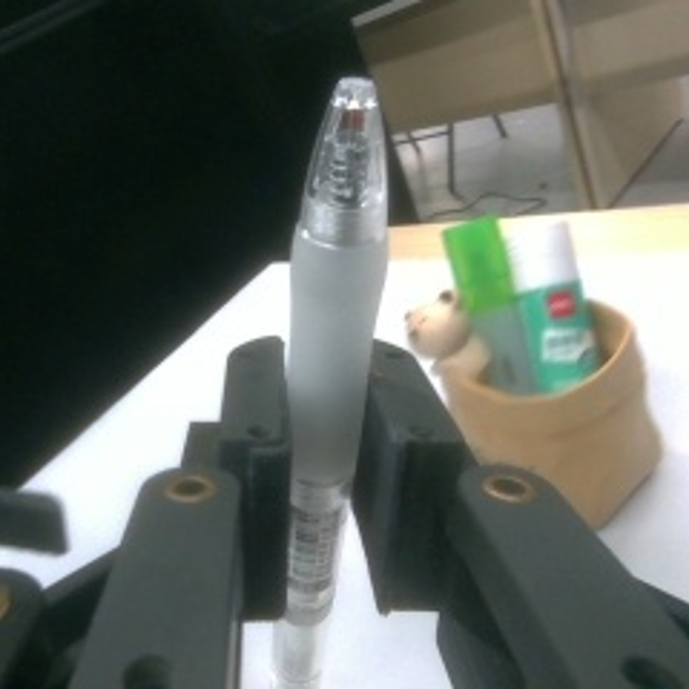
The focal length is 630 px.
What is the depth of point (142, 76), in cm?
125.2
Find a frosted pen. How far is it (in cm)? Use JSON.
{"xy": [340, 251], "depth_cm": 7.5}
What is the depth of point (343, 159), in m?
0.070
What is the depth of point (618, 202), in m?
1.710
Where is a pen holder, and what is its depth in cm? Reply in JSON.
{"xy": [575, 434], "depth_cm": 22.9}
